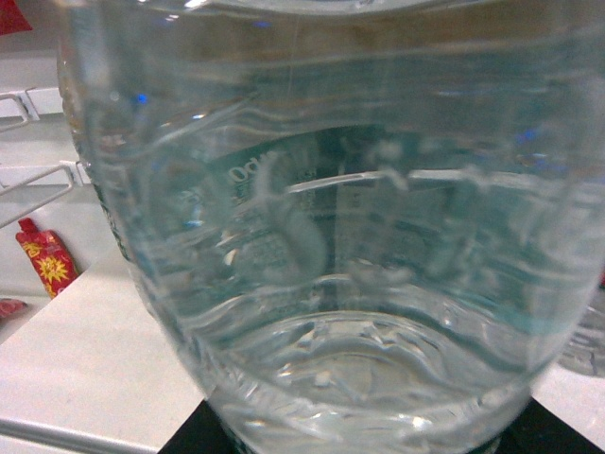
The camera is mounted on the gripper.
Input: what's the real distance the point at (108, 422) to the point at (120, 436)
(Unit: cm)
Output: 1.5 centimeters
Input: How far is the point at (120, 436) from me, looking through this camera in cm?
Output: 22.0 centimeters
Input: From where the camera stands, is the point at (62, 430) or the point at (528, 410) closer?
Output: the point at (528, 410)
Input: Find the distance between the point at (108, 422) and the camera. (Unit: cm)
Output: 22.9 centimeters
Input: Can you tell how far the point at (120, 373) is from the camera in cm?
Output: 26.2 centimeters
